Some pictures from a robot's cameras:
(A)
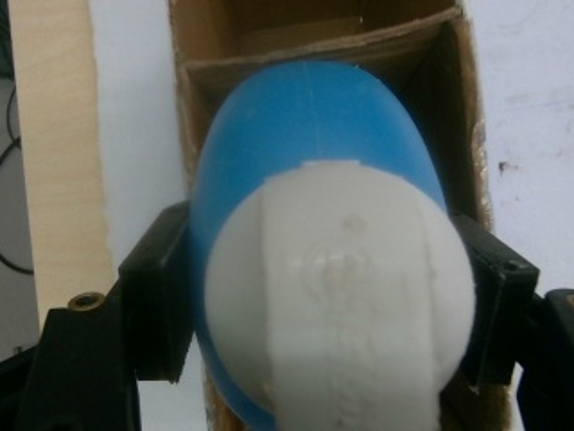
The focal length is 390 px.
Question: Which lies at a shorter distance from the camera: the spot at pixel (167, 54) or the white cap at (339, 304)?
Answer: the white cap at (339, 304)

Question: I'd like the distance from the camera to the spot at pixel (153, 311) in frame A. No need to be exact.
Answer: about 3 in

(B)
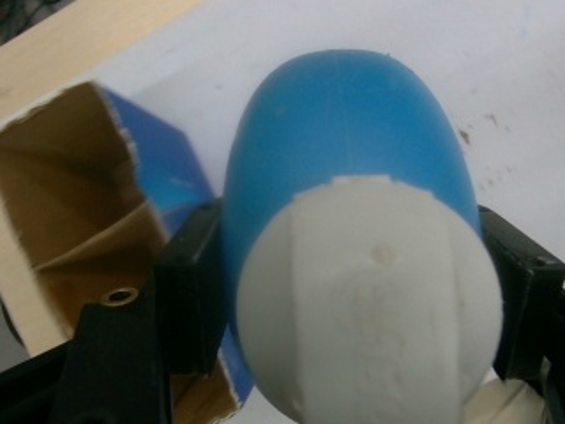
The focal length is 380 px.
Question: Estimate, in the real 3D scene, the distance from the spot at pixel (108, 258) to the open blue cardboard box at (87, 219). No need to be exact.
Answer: about 2 in

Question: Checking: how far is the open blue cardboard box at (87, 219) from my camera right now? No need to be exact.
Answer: about 14 in

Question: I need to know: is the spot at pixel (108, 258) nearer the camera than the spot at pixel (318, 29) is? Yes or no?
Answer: yes

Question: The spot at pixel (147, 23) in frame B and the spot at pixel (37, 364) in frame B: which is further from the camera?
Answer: the spot at pixel (147, 23) in frame B

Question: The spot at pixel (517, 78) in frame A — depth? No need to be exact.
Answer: about 11 in

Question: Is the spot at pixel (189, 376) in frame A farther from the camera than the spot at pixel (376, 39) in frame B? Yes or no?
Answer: no

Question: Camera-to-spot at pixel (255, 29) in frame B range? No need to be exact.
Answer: about 16 in

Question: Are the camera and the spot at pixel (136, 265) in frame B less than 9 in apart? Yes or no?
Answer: no

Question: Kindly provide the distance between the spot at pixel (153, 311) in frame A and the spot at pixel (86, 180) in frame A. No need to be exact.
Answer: about 12 in

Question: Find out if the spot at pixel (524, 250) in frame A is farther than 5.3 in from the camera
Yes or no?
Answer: yes

